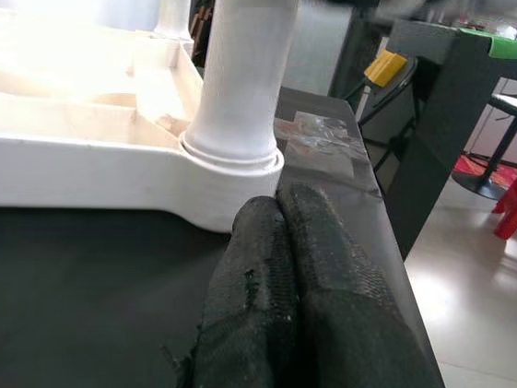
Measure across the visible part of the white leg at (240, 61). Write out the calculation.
True size: about 4.0 cm
Opposite edges: (207, 55), (283, 71)
Size in the image = sqrt((283 - 207)^2 + (71 - 55)^2) = 78 px
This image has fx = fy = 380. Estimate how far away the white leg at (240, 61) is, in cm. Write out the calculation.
Depth = focal length * true size / size in the image = 380 * 4.0 / 78 = 19.5 cm
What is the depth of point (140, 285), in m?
0.173
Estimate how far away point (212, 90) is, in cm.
19.7
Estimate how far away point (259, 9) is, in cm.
17.2
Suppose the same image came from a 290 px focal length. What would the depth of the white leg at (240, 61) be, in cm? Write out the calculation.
Depth = focal length * true size / size in the image = 290 * 4.0 / 78 = 14.9 cm
